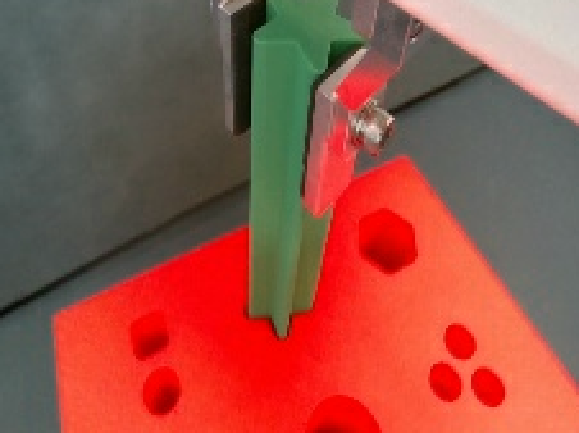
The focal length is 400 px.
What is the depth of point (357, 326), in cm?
20.9
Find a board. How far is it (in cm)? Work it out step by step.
Pixel: (247, 416)
Edges: (57, 356), (557, 356)
Span in the image = 557 - 57 = 500 px
True span ≈ 25.2 cm
Distance = focal length × true span / span in the image = 400 × 25.2 / 500 = 20.2 cm
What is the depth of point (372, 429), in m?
0.189
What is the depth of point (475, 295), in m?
0.215
